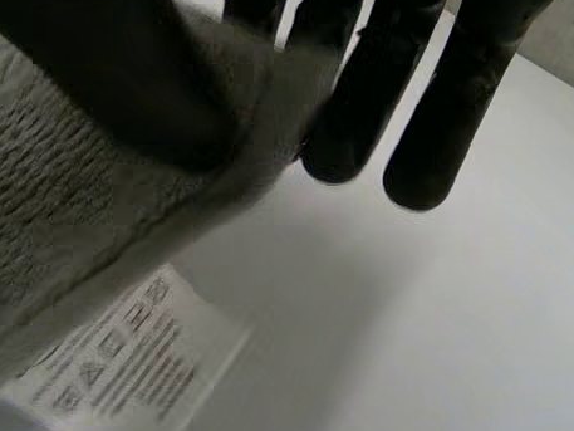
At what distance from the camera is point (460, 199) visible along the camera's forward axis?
1.270 feet

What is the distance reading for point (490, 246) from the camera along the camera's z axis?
0.363 m

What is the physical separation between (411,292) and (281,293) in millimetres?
86

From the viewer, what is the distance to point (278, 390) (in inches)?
10.22

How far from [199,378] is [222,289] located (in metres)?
0.054

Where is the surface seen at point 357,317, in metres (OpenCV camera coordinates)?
(0.042, 0.061, 0.299)

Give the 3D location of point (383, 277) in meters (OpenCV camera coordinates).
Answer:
(0.062, 0.039, 0.322)

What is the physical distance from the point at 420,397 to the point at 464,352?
4.5cm

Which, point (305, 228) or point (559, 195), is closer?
point (305, 228)

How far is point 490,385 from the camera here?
29.4 cm

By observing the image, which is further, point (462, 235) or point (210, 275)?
point (462, 235)

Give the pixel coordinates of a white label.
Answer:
(129, 375)

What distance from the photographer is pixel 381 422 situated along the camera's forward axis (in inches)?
10.37

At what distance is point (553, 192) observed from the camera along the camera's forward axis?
0.421 m

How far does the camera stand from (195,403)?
0.802 ft

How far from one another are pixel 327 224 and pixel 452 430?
0.466ft

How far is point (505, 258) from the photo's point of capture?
0.360 metres

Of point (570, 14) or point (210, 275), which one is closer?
point (210, 275)
